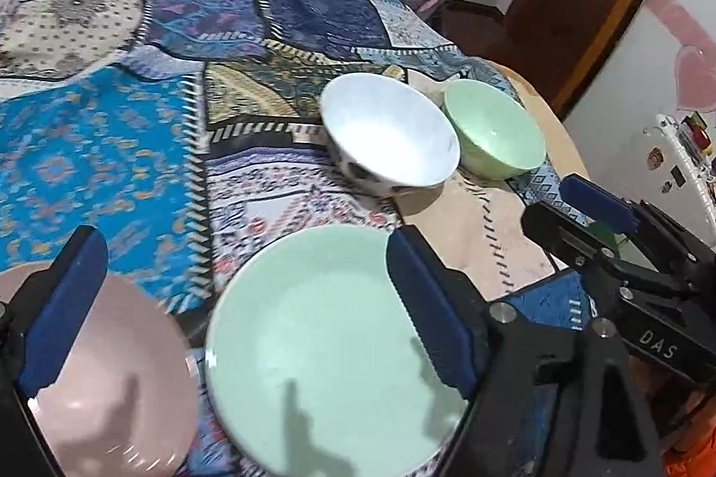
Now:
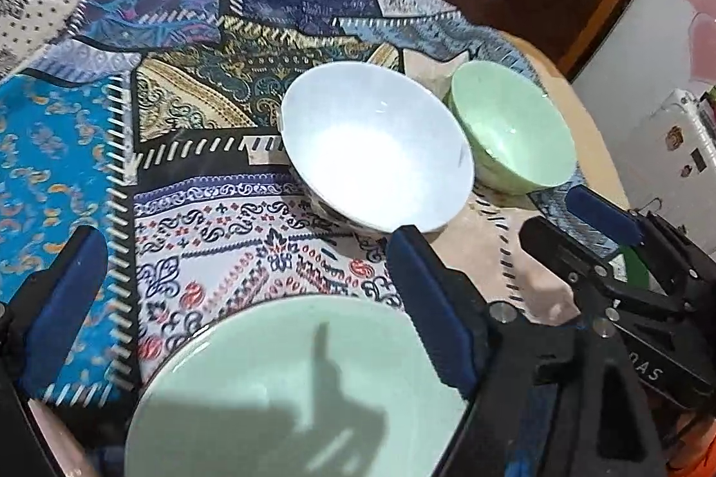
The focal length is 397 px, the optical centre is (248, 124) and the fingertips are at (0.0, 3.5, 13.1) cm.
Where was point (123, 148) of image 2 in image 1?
[197, 127]
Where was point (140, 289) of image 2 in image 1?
[214, 225]
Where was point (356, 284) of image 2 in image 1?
[374, 226]
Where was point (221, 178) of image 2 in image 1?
[275, 149]
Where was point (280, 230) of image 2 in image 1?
[319, 186]
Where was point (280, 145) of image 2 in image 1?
[316, 131]
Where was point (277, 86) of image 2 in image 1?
[314, 89]
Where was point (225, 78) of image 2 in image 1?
[275, 81]
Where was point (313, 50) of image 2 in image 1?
[340, 66]
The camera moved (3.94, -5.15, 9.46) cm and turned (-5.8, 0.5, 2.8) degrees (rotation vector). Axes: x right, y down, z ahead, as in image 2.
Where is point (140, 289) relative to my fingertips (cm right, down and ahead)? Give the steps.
Match in image 1: (214, 225)
Lens distortion: too large to triangulate
Estimated depth ≈ 22.2 cm
Right of the camera ≈ -6.6 cm
Down from the camera ≈ 10.2 cm
From the fingertips = (right, down, depth) - fingertips = (-6.6, 10.2, 22.2) - (0.0, 3.5, 13.1) = (-6.6, 6.7, 9.1) cm
Is that point where the fingertips would close? no
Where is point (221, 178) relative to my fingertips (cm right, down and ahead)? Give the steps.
Match in image 1: (275, 149)
Lens distortion: small
Without the rotation = (275, 149) rotated by (5.8, -0.5, -2.8) degrees = (272, 108)
Parallax in y = 108 - 178 = -70 px
Pixels from centre = 108 - 124 = -16 px
Depth = (focal length · move down - pixels from centre · move ahead) / parallax = (397 · (-5.15) - (-16) · 9.46) / (-70) = (-2044.55 - (-151.36)) / (-70) = -1893.19 / (-70) = 27.0 cm
Right of the camera = (x - centre x) · depth / focal length = (221 - 248) · 27.0 / 397 = -1.8 cm
Down from the camera = (y - centre y) · depth / focal length = (178 - 124) · 27.0 / 397 = 3.7 cm
From the fingertips = (right, down, depth) - fingertips = (-1.8, 3.7, 27.0) - (0.0, 3.5, 13.1) = (-1.8, 0.2, 13.9) cm
Is that point where the fingertips would close? no
